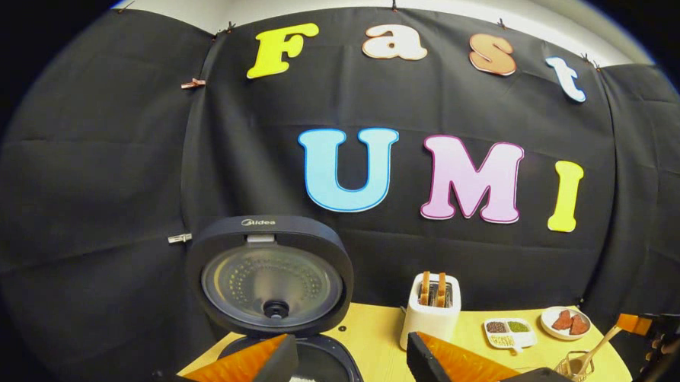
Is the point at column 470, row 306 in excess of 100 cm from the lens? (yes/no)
no
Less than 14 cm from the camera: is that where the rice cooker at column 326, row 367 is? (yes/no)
no
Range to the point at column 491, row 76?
approximately 66.0 cm
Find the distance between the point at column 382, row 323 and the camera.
approximately 59.5 cm
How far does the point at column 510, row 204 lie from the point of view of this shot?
approximately 65.1 cm
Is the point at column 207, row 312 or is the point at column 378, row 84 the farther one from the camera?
the point at column 378, row 84
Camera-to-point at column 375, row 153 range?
approximately 75.3 cm
